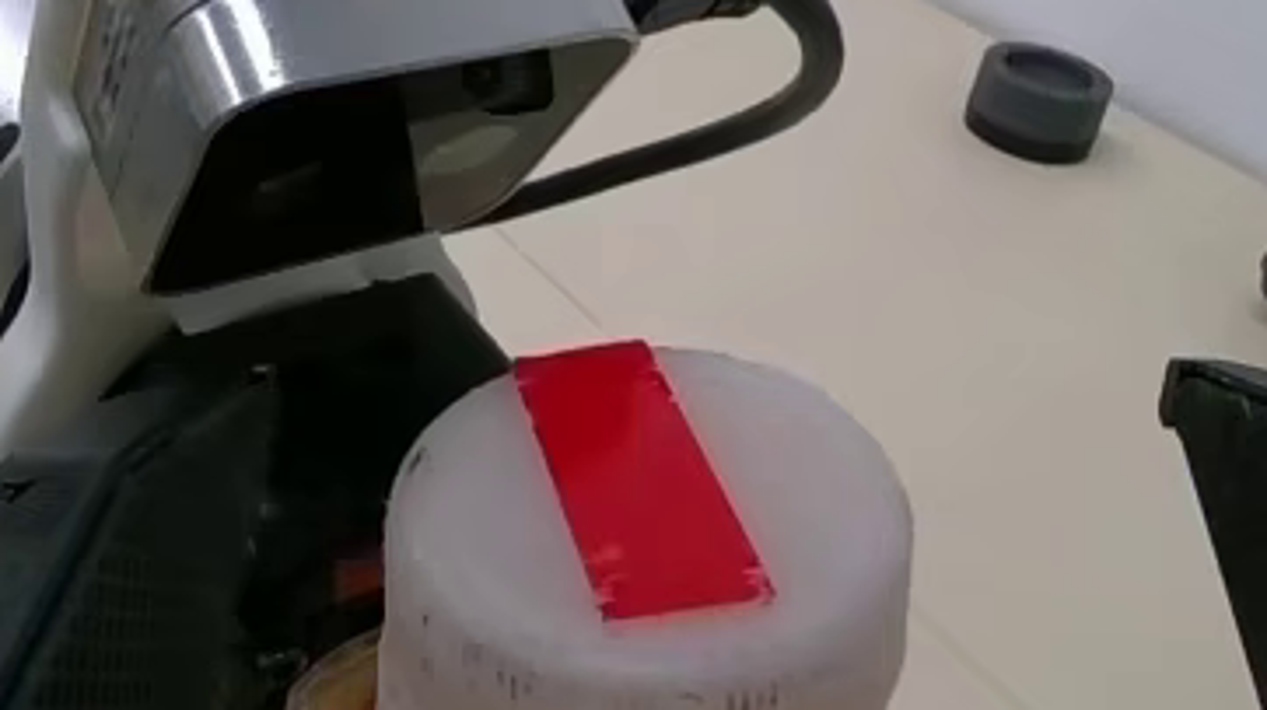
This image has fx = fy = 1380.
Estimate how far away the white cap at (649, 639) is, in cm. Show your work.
Real size ~ 3.5 cm
Endpoints: (385, 628), (902, 651)
Apparent size = sqrt((902 - 385)**2 + (651 - 628)**2) = 518 px
Depth = focal length * real size / apparent size = 1380 * 3.5 / 518 = 9.3 cm
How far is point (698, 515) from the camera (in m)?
0.093
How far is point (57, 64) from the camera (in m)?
0.123
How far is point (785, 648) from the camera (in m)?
0.085
